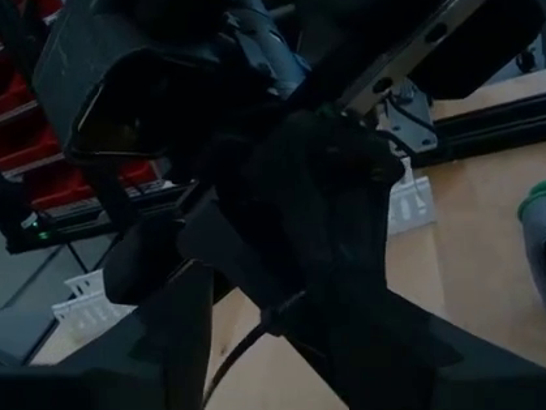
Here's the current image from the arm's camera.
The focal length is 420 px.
[INFO] the spot at pixel (262, 276) depth value (centimeters): 14.6
[INFO] depth at the spot at pixel (403, 55) (centimeters): 13.7
[INFO] the spot at pixel (3, 379) z-depth (centimeters): 3.3
[INFO] the spot at pixel (403, 55) ↔ the spot at pixel (262, 276) distance (centimeters): 8.4
[INFO] the spot at pixel (295, 357) camera distance (centimeters): 33.5
